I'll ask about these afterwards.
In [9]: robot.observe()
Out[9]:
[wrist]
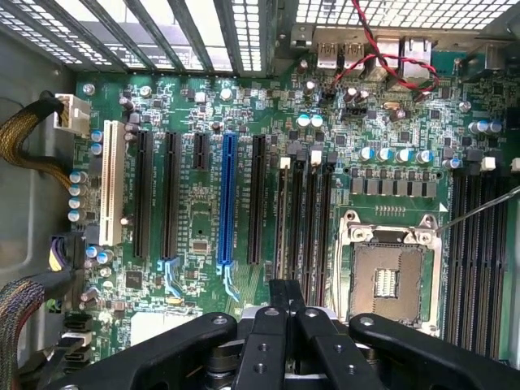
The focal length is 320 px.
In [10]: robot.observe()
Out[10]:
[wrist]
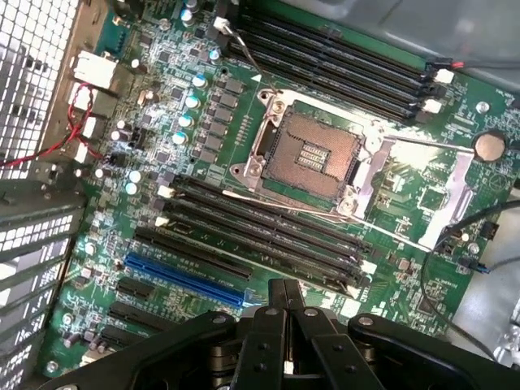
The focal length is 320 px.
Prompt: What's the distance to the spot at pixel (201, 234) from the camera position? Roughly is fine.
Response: approx. 0.23 m

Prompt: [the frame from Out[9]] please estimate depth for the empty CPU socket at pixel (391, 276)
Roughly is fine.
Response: approx. 0.23 m

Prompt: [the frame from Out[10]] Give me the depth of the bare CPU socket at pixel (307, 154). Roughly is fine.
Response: approx. 0.23 m

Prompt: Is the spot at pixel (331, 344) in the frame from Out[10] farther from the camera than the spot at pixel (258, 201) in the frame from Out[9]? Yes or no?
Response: no

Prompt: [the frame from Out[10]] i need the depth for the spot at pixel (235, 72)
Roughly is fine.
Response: approx. 0.22 m

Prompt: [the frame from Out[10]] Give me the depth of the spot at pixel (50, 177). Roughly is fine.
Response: approx. 0.21 m

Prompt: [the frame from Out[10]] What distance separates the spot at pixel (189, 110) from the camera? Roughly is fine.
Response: approx. 0.23 m

